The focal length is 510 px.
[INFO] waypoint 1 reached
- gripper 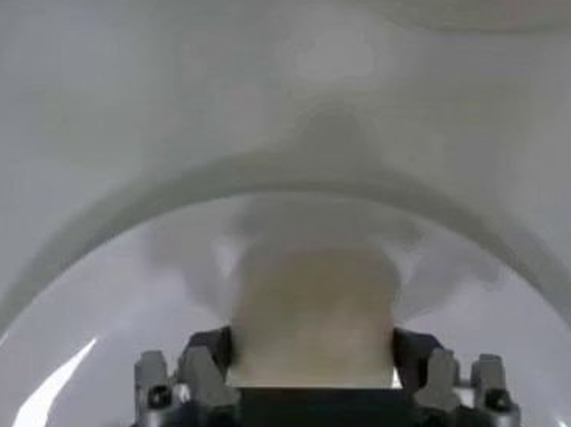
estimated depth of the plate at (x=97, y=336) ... 232 mm.
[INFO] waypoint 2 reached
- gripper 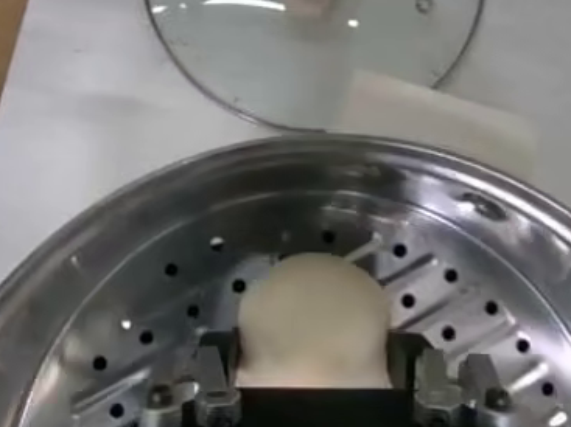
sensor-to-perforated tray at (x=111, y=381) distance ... 235 mm.
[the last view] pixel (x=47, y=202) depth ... 393 mm.
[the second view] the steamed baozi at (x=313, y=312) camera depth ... 231 mm.
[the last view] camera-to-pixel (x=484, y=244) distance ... 228 mm.
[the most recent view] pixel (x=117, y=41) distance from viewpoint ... 414 mm.
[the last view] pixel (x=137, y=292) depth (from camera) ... 239 mm.
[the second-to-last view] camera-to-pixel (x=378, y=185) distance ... 248 mm.
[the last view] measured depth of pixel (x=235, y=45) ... 412 mm.
